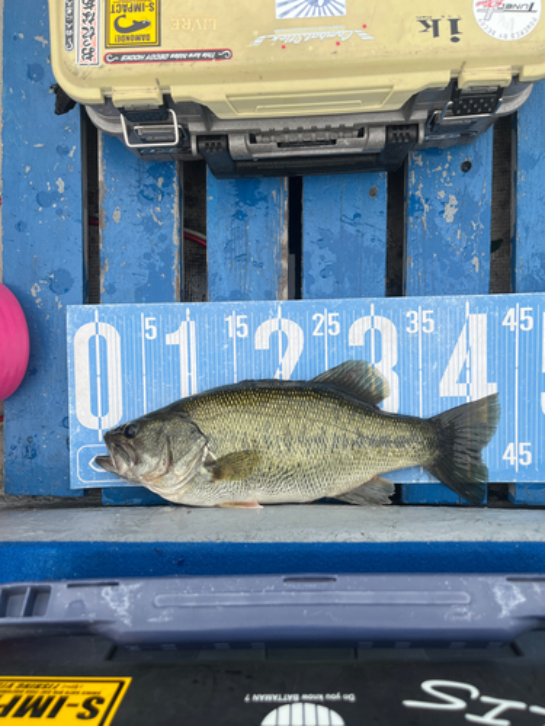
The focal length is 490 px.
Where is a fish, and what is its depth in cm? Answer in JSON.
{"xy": [298, 442], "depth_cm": 51.8}
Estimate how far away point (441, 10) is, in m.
0.435
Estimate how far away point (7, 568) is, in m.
0.510
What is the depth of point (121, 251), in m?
0.578
